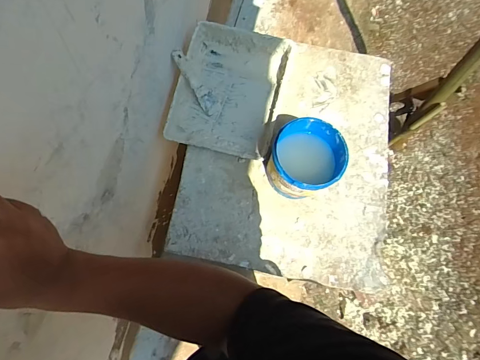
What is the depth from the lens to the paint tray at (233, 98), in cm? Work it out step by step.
Edges: (237, 29), (207, 149)
True size parallel to the image plane ≈ 34.5 cm
Size in the image = √((237 - 207)² + (149 - 29)²) = 124 px
Focal length ≈ 320 px
Depth = focal length · true size / size in the image = 320 · 34.5 / 124 = 89.0 cm
